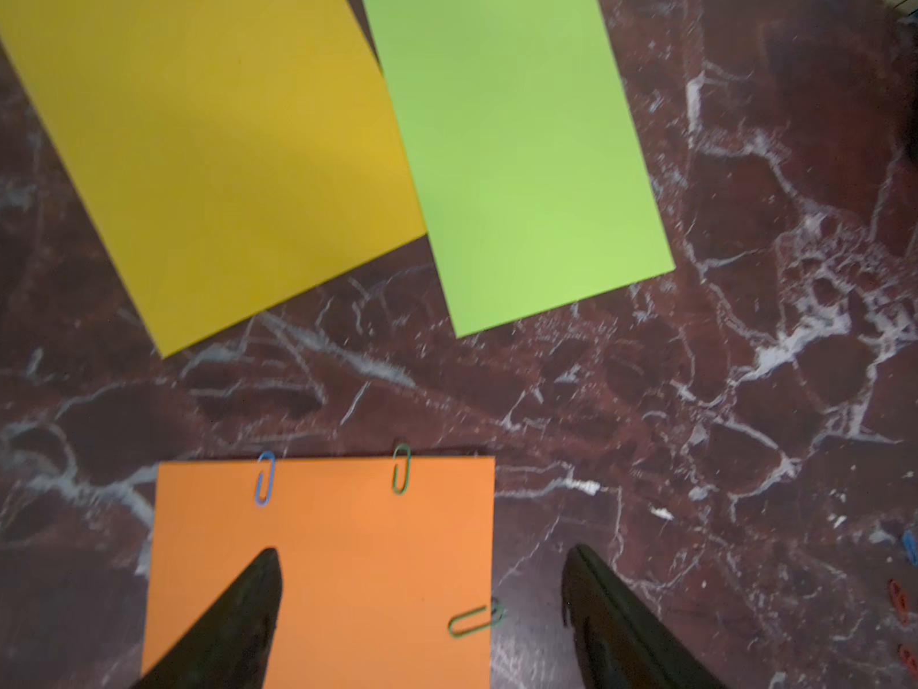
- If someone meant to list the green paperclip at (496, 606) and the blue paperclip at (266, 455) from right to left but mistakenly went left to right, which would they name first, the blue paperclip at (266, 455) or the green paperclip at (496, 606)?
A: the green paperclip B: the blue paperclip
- B
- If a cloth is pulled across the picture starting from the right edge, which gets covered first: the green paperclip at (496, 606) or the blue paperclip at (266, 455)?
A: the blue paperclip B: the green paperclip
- B
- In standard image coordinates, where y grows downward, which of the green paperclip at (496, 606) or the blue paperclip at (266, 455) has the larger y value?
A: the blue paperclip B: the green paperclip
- B
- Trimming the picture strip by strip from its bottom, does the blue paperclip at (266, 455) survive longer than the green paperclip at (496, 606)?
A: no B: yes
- B
